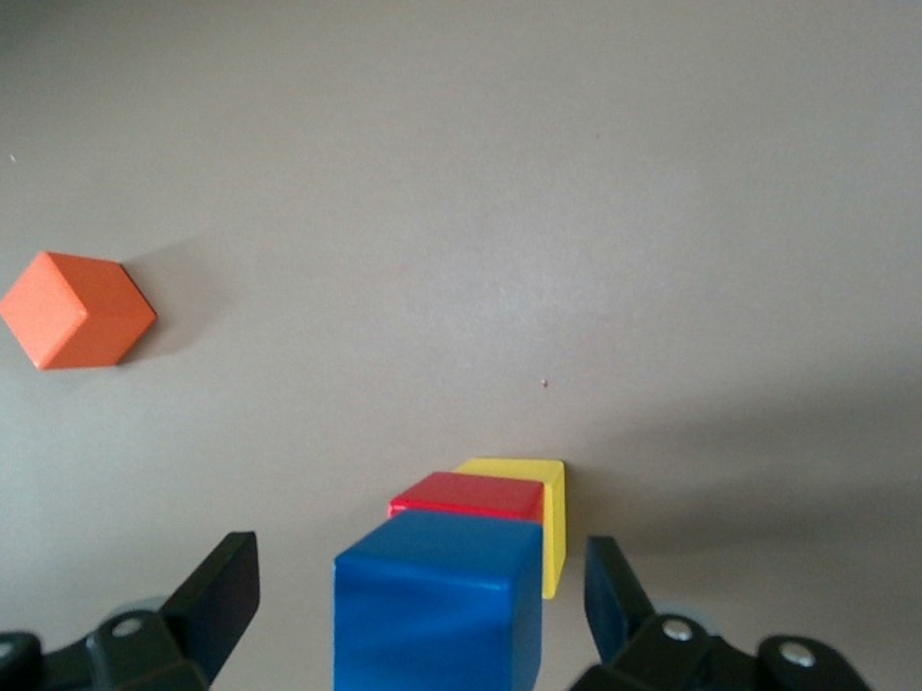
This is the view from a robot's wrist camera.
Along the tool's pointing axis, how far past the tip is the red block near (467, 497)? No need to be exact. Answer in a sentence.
To be level with the red block near (467, 497), the gripper must still advance 40 millimetres.

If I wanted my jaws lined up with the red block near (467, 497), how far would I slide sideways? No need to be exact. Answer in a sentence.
The horizontal offset in the image from the tool tip to the red block near (467, 497) is 12 millimetres right.

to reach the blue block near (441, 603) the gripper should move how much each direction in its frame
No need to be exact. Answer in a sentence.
Your fingertips get to the blue block near (441, 603) if you move the hand 5 millimetres right, 1 millimetre down and 26 millimetres back.

